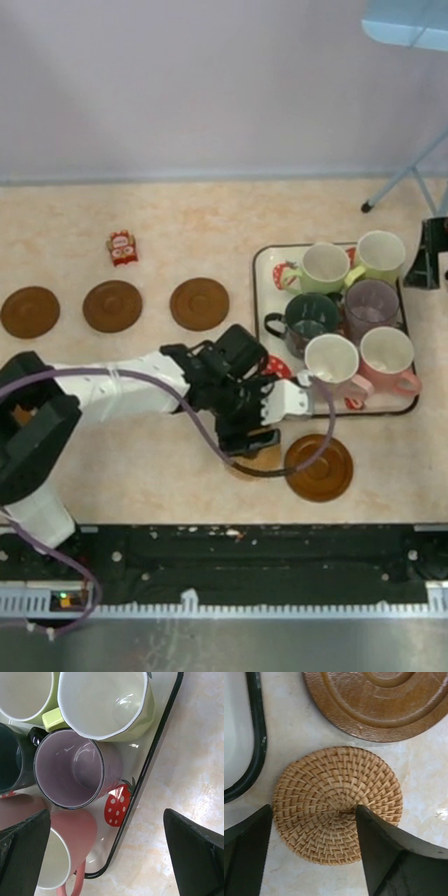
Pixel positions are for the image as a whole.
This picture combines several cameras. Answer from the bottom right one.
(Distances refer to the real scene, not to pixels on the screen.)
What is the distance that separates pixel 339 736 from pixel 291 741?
0.034 meters

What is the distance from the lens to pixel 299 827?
5.91 inches

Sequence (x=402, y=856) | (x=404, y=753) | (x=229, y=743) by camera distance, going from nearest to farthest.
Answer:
1. (x=402, y=856)
2. (x=229, y=743)
3. (x=404, y=753)

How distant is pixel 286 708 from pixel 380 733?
0.212ft

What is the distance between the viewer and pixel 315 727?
0.455ft

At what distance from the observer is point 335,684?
4.96 inches

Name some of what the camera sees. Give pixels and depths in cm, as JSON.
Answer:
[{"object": "tan woven coaster", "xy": [337, 798], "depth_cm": 14.7}, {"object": "dark brown coaster", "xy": [385, 699], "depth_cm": 13.4}]

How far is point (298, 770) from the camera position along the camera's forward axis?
0.140 m

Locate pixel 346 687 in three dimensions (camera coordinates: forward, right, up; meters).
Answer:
(0.128, 0.006, 0.061)

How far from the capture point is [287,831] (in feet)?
0.494

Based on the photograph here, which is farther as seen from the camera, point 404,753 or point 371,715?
point 404,753

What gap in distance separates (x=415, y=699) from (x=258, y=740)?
10.4cm

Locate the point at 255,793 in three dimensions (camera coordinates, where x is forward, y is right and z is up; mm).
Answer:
(144, -60, -7)

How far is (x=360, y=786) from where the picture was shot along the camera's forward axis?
14.8 centimetres

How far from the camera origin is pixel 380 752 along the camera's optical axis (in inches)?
5.97

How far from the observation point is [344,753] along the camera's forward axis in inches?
5.60

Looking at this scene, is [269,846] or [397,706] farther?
[269,846]

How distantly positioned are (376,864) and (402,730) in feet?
0.285
